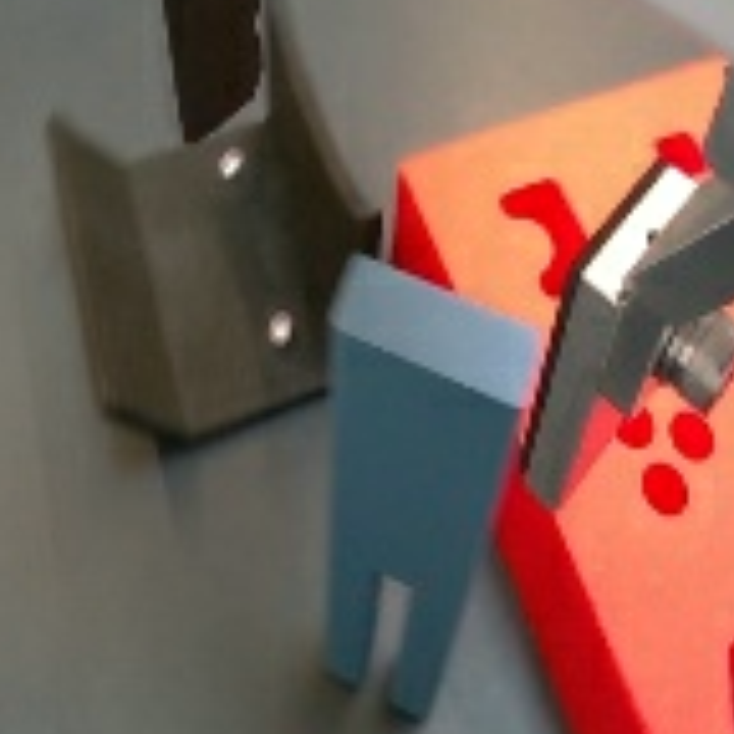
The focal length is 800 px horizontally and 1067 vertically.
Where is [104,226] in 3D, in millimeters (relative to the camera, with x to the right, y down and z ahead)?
(-109, -44, 328)

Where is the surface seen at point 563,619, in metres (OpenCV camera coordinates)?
(0.064, 0.062, 0.261)

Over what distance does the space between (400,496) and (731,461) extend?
138 millimetres

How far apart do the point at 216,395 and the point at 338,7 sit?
203mm

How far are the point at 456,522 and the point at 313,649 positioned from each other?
115 millimetres

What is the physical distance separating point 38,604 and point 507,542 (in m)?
0.17

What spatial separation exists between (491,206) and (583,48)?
0.16 m

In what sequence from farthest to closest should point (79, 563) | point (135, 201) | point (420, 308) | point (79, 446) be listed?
point (135, 201)
point (79, 446)
point (79, 563)
point (420, 308)

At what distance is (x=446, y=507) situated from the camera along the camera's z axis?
181 millimetres

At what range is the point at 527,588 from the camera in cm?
28.4

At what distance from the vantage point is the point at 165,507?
11.84 inches

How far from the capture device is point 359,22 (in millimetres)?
434

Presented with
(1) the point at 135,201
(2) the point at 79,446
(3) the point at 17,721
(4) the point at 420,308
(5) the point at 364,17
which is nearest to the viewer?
(4) the point at 420,308

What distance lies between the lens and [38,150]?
37.8cm

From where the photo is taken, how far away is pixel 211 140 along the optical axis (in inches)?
14.89

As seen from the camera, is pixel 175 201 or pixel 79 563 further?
pixel 175 201

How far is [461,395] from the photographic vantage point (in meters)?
0.15

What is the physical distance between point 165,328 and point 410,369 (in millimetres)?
198

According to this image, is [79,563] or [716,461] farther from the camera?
[79,563]

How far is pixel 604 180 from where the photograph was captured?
12.60 inches

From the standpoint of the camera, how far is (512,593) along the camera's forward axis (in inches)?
11.58

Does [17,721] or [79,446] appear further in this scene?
[79,446]

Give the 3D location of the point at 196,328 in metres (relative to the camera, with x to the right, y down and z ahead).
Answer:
(-0.071, -0.012, 0.330)
